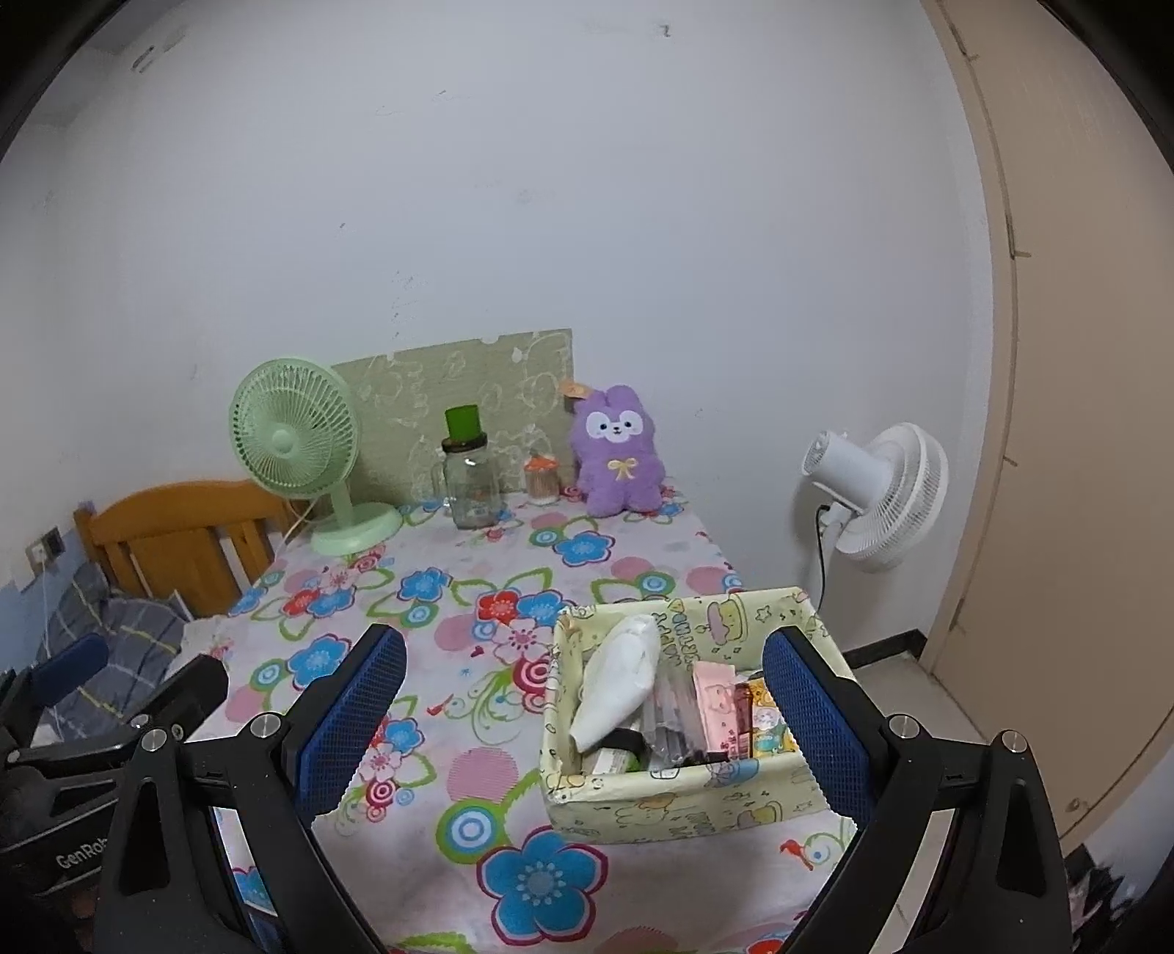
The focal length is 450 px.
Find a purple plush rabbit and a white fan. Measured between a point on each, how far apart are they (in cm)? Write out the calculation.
Purple plush rabbit: at (621, 472), depth ≈ 68.3 cm
White fan: at (886, 488), depth ≈ 66.4 cm
Gap in the image plane ≈ 47.3 cm
Depth gap = 68.3 - 66.4 = 1.9 cm
Straight-line distance = √(gap in the image plane² + depth gap²) = √(47.3² + 1.9²) = 47.3 cm
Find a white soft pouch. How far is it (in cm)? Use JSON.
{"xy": [621, 671], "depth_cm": 26.6}
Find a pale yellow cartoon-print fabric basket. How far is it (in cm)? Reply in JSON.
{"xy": [727, 796], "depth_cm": 20.5}
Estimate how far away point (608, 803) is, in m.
0.200
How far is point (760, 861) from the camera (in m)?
0.209
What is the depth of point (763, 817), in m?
0.224
